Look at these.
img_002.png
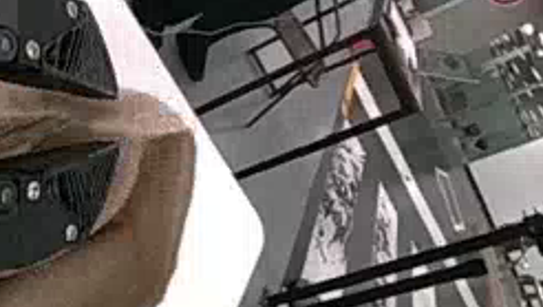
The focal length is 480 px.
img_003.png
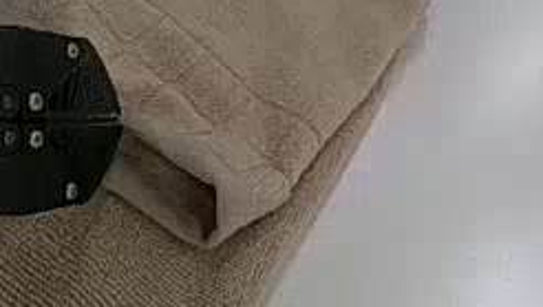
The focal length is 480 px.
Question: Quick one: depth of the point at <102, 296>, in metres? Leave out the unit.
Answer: 0.18

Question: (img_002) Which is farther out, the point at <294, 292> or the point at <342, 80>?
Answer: point at <342, 80>

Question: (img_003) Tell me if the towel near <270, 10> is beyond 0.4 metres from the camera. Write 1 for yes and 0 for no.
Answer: 0

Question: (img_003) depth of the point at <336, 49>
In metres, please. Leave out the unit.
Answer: 0.28

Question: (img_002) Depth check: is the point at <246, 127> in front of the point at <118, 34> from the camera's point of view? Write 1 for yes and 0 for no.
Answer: 0

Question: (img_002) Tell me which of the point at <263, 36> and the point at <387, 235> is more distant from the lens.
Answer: point at <387, 235>

